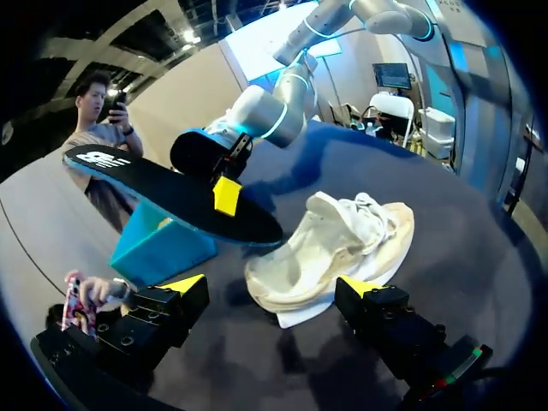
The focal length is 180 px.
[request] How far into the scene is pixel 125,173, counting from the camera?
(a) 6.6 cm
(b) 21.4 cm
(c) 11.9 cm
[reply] (c) 11.9 cm
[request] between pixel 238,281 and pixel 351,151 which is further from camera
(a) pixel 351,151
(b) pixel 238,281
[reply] (a) pixel 351,151
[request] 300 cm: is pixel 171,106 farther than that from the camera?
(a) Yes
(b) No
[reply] (b) No
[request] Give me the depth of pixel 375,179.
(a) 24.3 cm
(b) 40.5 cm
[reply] (b) 40.5 cm
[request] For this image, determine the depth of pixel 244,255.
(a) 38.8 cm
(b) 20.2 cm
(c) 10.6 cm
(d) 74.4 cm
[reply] (a) 38.8 cm
